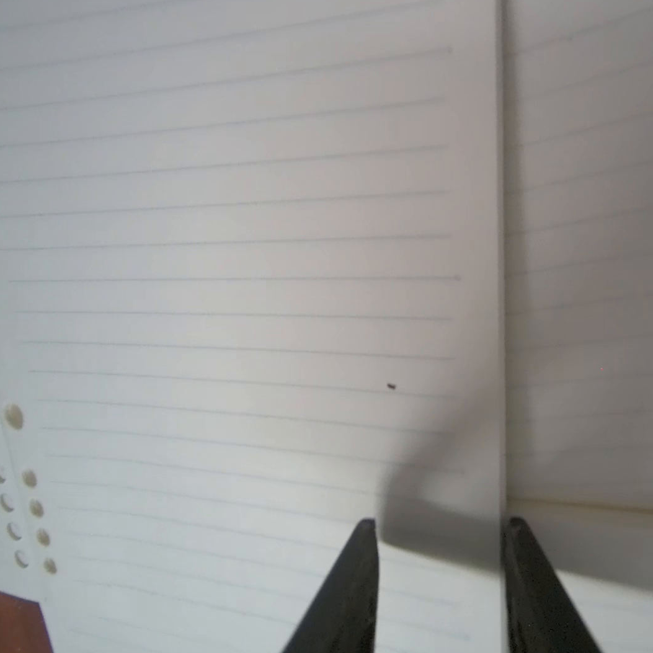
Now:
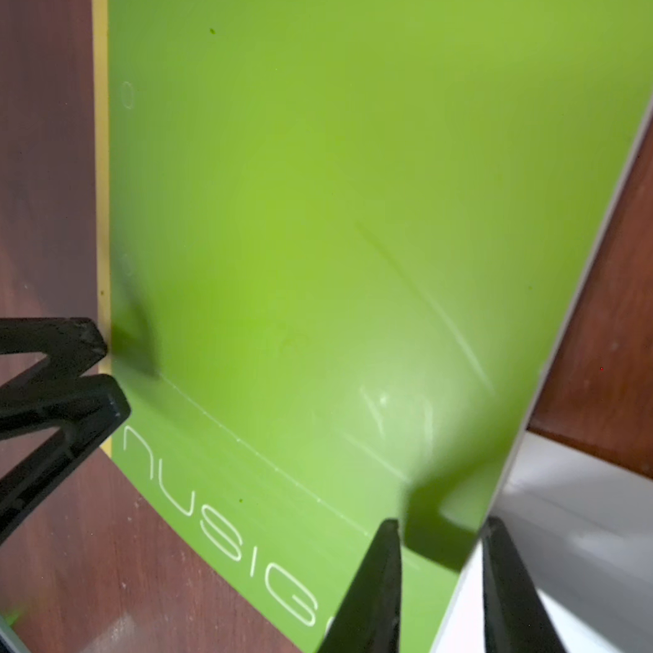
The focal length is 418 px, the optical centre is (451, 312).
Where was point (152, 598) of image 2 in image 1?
out of view
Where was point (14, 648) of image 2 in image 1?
out of view
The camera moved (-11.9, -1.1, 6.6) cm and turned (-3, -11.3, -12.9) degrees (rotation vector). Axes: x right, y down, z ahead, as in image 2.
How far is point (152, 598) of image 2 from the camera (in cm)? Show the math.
Match in image 1: out of view, so can't triangulate
Depth ≈ 18.2 cm
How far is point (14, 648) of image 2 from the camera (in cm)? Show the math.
Match in image 1: out of view, so can't triangulate
Depth ≈ 28.7 cm
